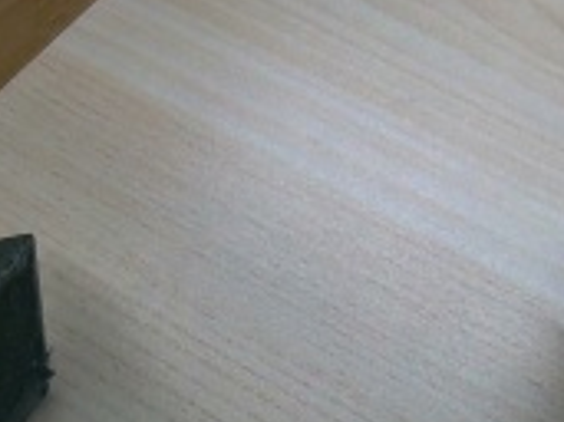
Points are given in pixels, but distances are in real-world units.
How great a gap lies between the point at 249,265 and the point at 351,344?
0.02 m

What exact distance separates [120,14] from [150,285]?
0.06m

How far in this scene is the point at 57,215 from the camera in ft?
0.38

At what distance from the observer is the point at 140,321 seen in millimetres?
105

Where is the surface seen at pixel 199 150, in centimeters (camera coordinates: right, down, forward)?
(-1.4, -1.0, 12.1)

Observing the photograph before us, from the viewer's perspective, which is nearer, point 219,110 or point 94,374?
point 94,374

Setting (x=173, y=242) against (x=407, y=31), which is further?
(x=407, y=31)

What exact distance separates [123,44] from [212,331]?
0.06 metres

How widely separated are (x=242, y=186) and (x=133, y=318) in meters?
0.03

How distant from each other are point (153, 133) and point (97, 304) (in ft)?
0.11

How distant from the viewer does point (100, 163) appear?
0.392 ft

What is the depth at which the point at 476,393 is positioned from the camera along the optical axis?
0.10 meters

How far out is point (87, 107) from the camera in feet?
0.41

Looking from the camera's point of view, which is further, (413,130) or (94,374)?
(413,130)

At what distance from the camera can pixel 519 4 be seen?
0.14 m

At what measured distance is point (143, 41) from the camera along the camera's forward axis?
13.3 centimetres

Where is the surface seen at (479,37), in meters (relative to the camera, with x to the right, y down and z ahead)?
(0.037, -0.032, 0.135)

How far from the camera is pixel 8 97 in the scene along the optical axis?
4.96 inches

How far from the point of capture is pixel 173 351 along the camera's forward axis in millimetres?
103

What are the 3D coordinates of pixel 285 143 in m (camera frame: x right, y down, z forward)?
(0.000, -0.011, 0.122)

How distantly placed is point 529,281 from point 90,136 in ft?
0.25
